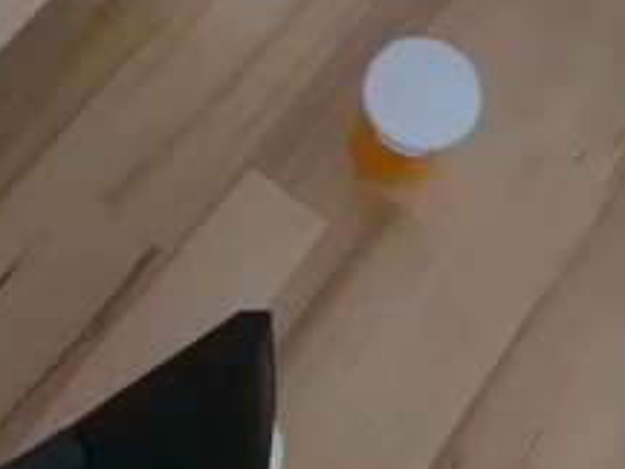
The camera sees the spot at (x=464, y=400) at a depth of 39.4 cm.
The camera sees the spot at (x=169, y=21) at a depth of 41.5 cm.
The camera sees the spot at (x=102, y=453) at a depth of 7.2 cm.
